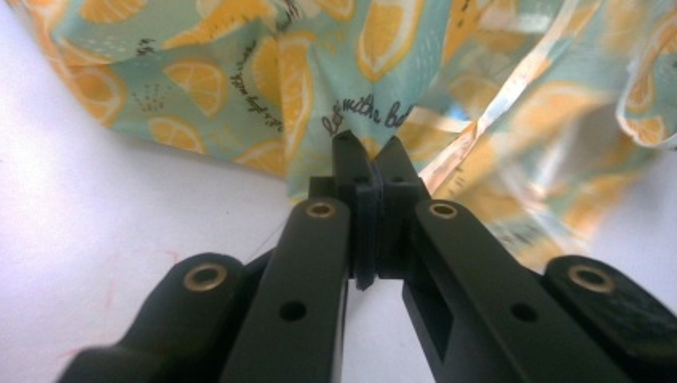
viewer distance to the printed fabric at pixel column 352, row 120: 0.11 metres
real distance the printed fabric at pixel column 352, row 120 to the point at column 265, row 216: 0.08 metres
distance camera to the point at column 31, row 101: 0.16 metres
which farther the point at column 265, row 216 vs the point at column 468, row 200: the point at column 468, row 200
